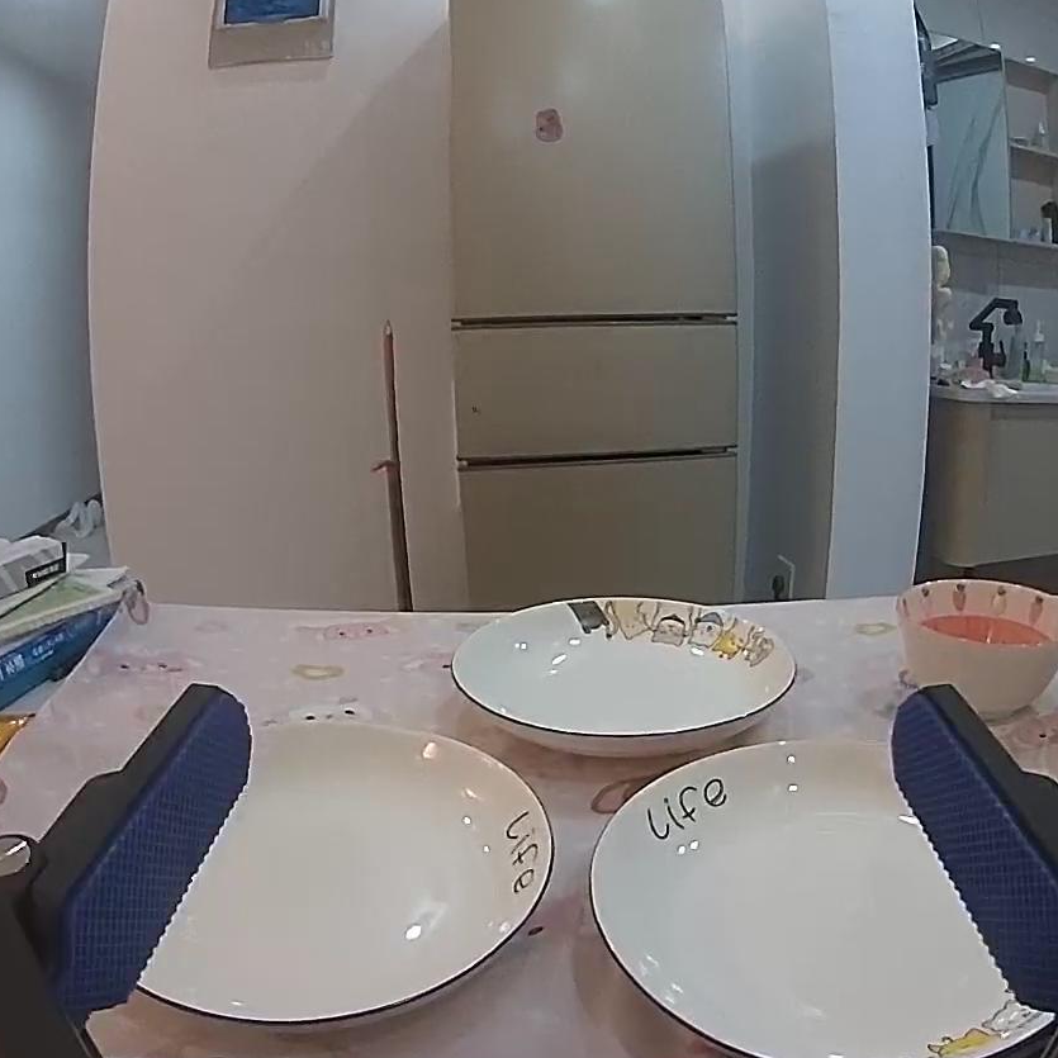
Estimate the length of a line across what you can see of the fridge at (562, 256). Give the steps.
Real span ≈ 50.9 cm
Opposite edges: (454, 259), (735, 252)
Span in pixels = √((735 − 454)² + (259 − 252)²) = 281 px
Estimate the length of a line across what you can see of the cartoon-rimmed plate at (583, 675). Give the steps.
Real span ≈ 19.9 cm
Opposite edges: (453, 670), (790, 683)
Span in pixels = √((790 − 453)² + (683 − 670)²) = 337 px
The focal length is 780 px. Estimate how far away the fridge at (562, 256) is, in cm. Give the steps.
Depth = focal length × real span / span in pixels = 780 × 50.9 / 281 = 141.3 cm
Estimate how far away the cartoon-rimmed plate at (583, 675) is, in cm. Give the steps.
Depth = focal length × real span / span in pixels = 780 × 19.9 / 337 = 46.1 cm
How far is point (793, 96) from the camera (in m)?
1.591
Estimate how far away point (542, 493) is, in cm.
138.7
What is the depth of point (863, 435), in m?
1.560
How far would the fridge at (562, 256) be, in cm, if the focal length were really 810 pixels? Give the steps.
Depth = focal length × real span / span in pixels = 810 × 50.9 / 281 = 146.7 cm
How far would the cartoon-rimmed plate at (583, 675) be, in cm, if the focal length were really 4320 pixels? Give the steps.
Depth = focal length × real span / span in pixels = 4320 × 19.9 / 337 = 255.1 cm
